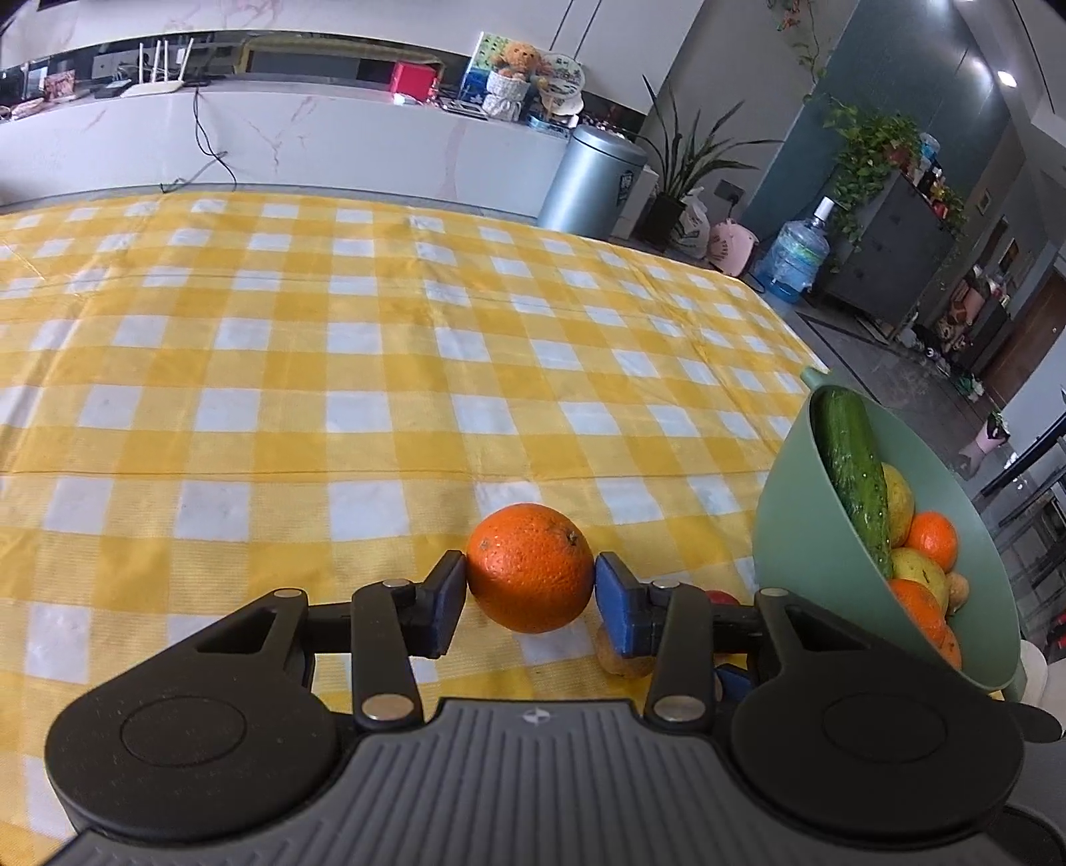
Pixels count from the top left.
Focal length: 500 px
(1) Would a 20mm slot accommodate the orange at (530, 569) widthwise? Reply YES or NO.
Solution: NO
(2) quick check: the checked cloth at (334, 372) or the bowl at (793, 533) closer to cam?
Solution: the bowl
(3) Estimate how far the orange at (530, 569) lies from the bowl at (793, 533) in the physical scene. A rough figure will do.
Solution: roughly 125mm
